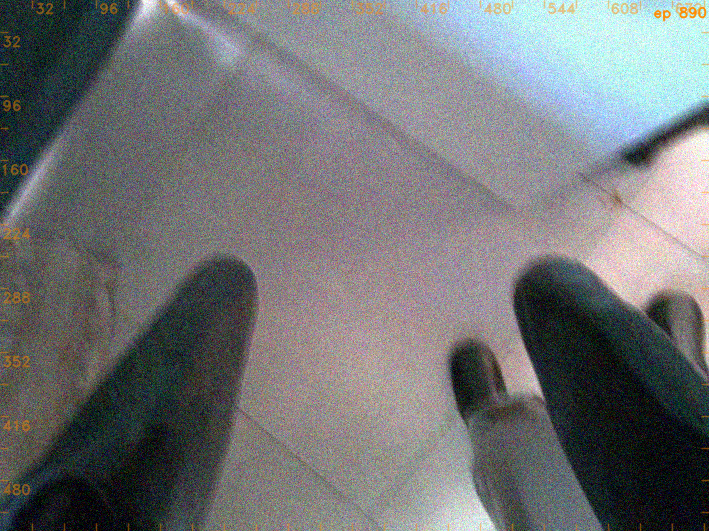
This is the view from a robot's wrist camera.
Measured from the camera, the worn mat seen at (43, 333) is 0.682 m away.
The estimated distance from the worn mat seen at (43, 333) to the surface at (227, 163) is 0.381 m.
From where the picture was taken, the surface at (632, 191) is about 0.590 m away.
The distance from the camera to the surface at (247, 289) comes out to 0.095 m.
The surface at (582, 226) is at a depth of 0.604 m.
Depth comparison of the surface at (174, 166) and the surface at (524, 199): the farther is the surface at (174, 166).
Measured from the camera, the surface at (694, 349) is 0.566 m away.
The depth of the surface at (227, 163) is 0.691 m.
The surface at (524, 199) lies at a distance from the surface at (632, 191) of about 0.159 m.
